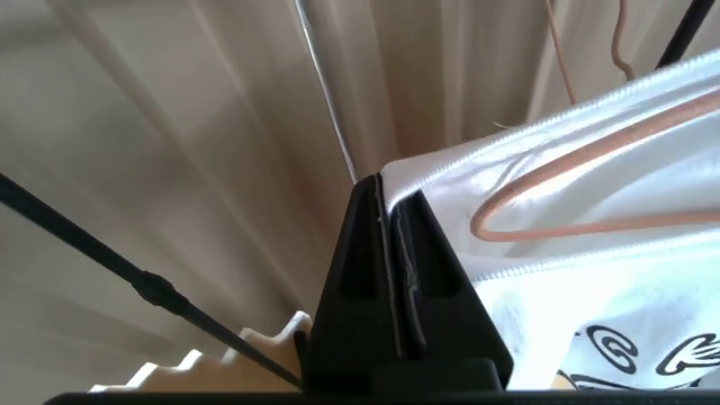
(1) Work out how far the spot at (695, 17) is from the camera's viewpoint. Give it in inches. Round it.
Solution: That's 20 in.
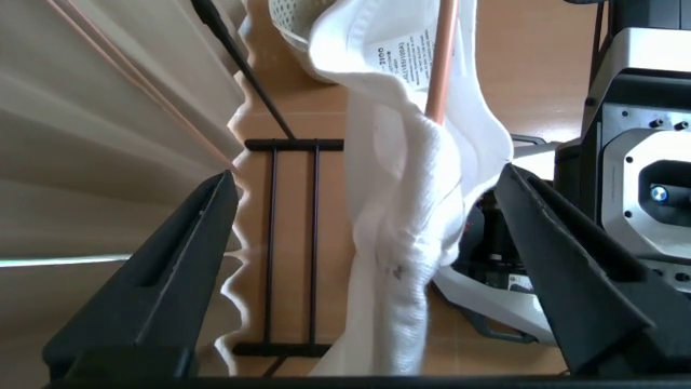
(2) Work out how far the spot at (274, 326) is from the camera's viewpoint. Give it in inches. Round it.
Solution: That's 50 in.
